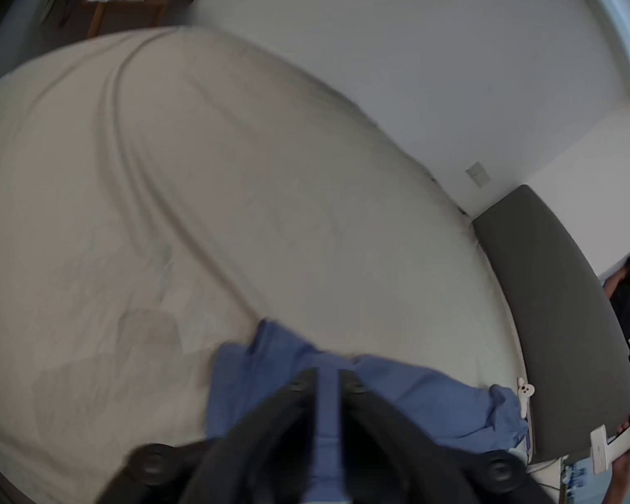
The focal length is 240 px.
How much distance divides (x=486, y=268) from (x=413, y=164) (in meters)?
0.652

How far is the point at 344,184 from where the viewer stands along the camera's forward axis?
470 millimetres

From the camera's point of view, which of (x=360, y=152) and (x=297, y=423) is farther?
(x=360, y=152)

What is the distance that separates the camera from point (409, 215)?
610mm

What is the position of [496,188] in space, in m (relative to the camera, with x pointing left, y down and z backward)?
(-1.163, -0.439, -1.195)

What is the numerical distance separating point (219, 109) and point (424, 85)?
1.090 meters

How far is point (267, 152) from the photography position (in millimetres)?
371

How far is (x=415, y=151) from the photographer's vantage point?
119.4 cm

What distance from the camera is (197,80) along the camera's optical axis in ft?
1.262

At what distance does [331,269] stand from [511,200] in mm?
1504

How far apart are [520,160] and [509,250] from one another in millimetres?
612

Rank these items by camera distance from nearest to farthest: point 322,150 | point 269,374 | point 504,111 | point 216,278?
point 269,374 → point 216,278 → point 322,150 → point 504,111

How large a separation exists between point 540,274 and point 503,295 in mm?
233

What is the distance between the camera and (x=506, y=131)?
37.04 inches

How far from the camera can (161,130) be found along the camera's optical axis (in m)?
0.260

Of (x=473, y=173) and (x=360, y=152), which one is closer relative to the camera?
(x=360, y=152)

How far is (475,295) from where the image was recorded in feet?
2.106

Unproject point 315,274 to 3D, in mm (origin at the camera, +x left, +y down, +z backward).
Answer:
(0, 27, -284)

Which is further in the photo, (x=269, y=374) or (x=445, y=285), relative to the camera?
(x=445, y=285)

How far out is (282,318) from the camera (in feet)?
0.731

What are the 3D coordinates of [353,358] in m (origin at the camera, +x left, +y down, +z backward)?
(-0.042, 0.120, -0.245)

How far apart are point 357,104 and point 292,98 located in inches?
24.82

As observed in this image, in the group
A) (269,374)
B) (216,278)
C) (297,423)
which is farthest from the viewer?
(216,278)
